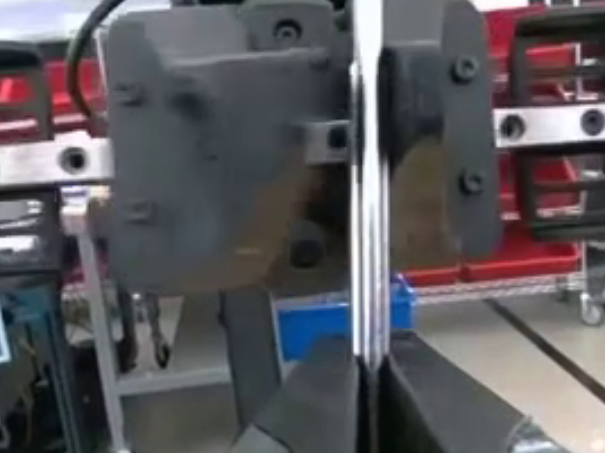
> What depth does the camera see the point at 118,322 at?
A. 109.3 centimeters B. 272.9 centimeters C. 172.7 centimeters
B. 272.9 centimeters
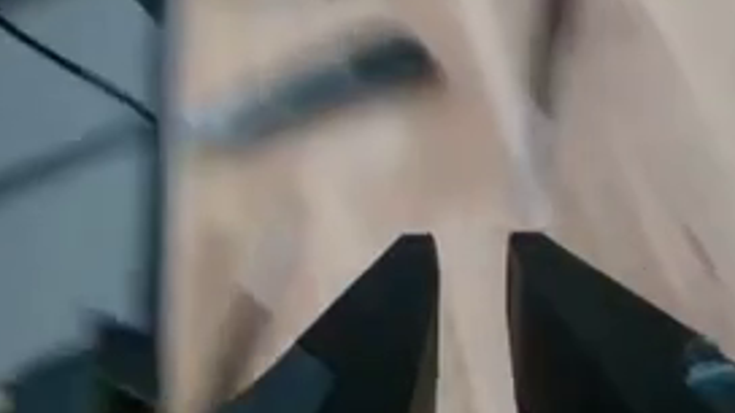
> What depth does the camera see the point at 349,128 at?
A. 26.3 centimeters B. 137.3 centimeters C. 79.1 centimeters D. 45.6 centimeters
D. 45.6 centimeters
